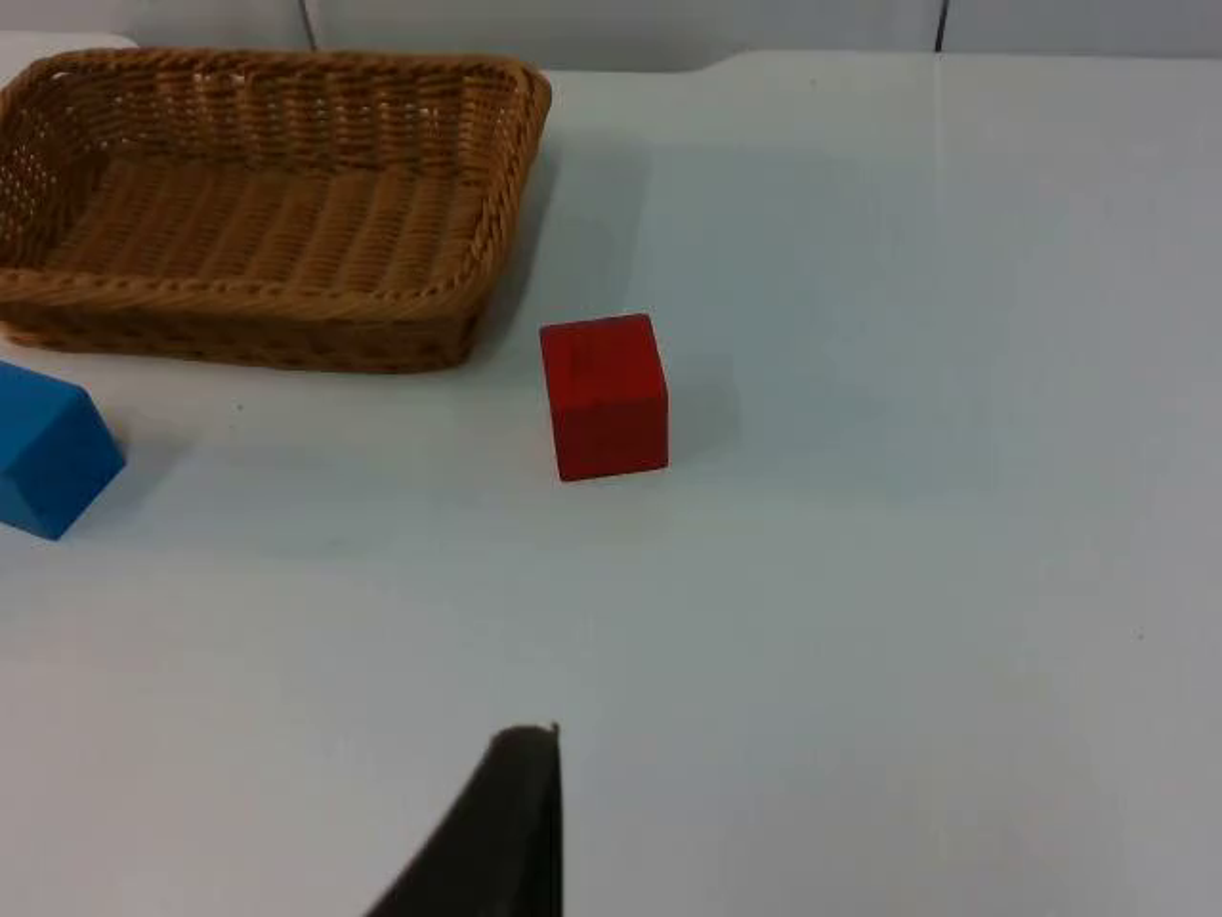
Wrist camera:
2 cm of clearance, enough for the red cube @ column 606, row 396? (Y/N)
N
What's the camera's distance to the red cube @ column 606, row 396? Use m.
approximately 0.473 m
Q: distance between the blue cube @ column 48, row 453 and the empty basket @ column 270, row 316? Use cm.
approximately 10.5 cm
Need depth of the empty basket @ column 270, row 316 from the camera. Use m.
approximately 0.501 m
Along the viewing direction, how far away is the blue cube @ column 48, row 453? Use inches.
approximately 19.0 in
